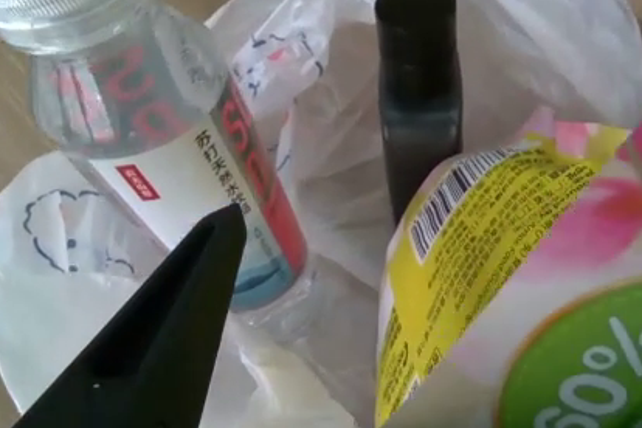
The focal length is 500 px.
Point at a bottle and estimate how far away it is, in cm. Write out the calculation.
Pixel: (140, 107)
Endpoints: (74, 162), (228, 72)
Size in the image = sqrt((228 - 74)**2 + (162 - 72)**2) = 178 px
Actual size ~ 5.0 cm
Depth = focal length * actual size / size in the image = 500 * 5.0 / 178 = 14.0 cm
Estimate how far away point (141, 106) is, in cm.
13.0
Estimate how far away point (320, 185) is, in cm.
30.5
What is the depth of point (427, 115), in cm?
17.3
